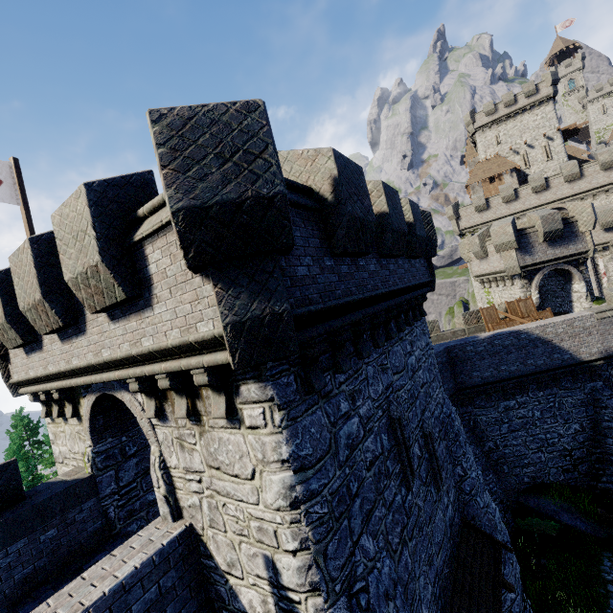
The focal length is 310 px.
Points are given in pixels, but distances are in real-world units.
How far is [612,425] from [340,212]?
21777 mm

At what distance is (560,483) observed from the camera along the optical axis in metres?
17.8

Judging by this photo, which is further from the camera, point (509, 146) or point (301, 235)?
point (509, 146)

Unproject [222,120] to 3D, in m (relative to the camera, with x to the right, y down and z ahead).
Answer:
(-0.98, -2.18, 3.58)

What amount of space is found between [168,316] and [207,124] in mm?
2673

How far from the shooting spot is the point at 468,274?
73500 mm

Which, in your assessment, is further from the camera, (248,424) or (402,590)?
(402,590)

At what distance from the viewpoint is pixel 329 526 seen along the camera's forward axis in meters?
4.70

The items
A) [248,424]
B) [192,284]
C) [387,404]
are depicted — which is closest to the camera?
[192,284]

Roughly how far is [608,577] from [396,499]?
49.4 feet

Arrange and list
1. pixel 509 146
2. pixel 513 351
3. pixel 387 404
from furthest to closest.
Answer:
pixel 509 146
pixel 513 351
pixel 387 404

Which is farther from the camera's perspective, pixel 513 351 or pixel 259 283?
pixel 513 351

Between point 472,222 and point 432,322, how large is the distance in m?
24.8

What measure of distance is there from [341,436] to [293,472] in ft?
4.32

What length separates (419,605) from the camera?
6.64 metres

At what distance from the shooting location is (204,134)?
11.6ft

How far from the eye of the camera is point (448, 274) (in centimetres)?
7938

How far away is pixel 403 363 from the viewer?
9.02 meters

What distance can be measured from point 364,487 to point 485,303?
136 ft

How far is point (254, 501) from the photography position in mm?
4801

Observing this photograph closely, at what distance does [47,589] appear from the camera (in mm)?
6441

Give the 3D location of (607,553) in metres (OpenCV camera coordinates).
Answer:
(14.18, 11.61, 14.43)

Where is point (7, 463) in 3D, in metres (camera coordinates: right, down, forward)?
(-6.79, 3.55, 6.95)
